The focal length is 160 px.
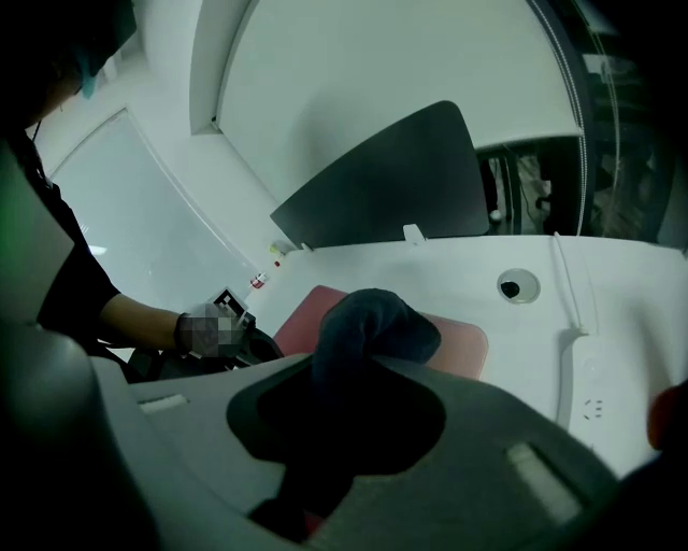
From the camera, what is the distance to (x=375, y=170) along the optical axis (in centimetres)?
27.9

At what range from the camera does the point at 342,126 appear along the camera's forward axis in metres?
0.40

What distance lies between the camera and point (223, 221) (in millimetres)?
796

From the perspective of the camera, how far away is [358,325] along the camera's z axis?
9.8 centimetres

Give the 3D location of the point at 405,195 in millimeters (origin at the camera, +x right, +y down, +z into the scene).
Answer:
(120, -151, 286)

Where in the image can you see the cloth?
[371, 329]

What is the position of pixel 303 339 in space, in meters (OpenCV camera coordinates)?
(-0.093, 0.154, 0.356)

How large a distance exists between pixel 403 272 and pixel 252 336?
1.067 ft

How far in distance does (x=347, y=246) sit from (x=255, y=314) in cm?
48.9

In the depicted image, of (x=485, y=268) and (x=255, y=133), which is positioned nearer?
(x=485, y=268)

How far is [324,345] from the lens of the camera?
0.09 metres

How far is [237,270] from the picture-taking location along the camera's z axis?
875 mm

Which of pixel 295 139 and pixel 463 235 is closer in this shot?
pixel 463 235

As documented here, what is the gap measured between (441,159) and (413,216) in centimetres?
13.1

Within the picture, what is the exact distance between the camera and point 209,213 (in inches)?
29.35

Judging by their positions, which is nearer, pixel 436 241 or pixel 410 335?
pixel 410 335

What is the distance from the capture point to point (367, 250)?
483 millimetres

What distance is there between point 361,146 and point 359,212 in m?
0.17
